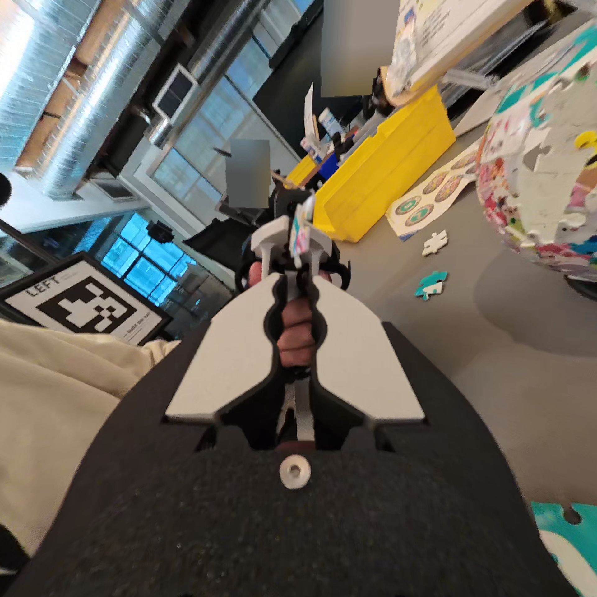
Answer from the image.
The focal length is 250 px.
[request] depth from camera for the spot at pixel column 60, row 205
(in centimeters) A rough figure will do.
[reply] 305 cm.
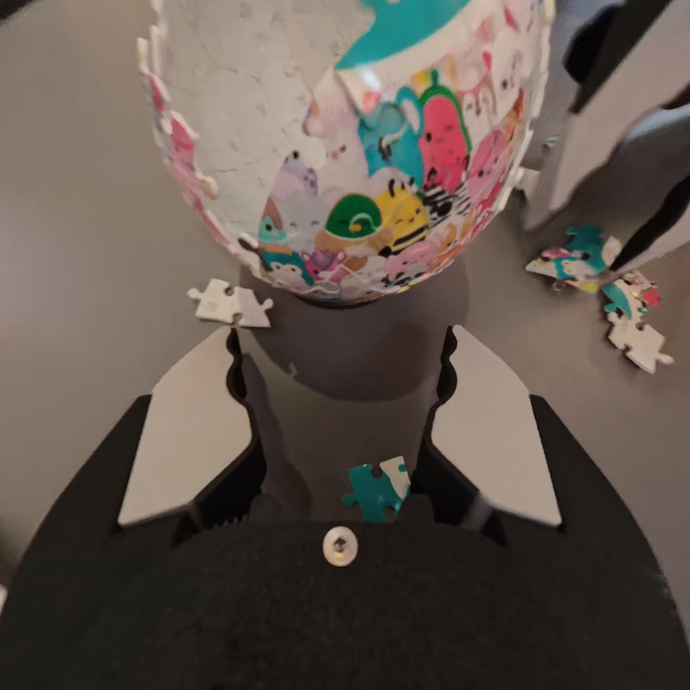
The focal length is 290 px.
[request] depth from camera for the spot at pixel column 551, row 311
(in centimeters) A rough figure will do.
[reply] 18 cm.
